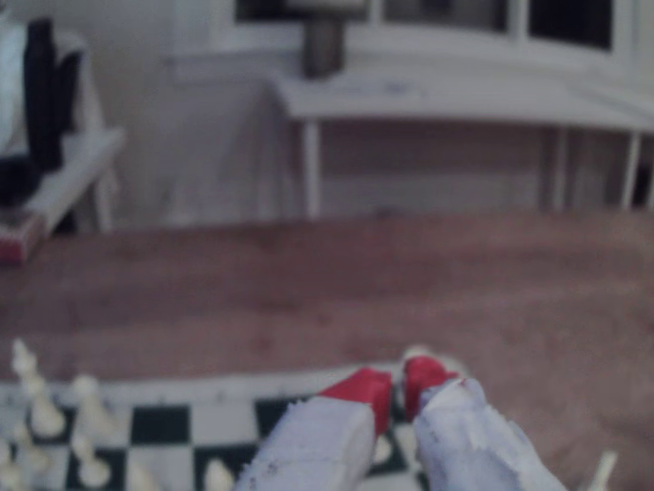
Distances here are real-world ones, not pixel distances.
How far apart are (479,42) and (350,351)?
1578mm

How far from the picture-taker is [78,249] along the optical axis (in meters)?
0.48

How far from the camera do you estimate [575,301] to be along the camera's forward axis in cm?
42.7

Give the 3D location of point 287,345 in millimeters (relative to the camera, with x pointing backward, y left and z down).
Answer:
(-364, 26, 66)

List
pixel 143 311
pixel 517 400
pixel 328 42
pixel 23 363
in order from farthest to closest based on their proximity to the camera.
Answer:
pixel 328 42 → pixel 143 311 → pixel 517 400 → pixel 23 363

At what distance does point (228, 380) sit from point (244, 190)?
1476mm

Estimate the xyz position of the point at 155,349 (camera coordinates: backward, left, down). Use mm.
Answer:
(-350, 114, 68)

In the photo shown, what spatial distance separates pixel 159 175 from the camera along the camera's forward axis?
1693 millimetres

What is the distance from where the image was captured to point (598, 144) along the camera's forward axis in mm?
1840

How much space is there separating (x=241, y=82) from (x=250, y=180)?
318 millimetres

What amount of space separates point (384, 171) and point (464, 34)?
1.754 ft

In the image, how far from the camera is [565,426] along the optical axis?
0.946 feet

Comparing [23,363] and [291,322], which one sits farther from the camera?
[291,322]

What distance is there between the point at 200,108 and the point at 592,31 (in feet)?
4.59

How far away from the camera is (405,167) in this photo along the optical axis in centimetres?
180.3

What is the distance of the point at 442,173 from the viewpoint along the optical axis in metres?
1.84

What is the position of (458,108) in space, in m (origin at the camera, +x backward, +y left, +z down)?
(-1.241, -0.302, -0.320)

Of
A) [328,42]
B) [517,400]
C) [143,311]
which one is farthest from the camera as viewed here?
[328,42]

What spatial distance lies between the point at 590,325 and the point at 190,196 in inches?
59.43

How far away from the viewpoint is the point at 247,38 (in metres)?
1.56

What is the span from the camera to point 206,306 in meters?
0.40

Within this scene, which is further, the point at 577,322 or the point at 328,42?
the point at 328,42

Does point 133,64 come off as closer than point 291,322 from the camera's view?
No
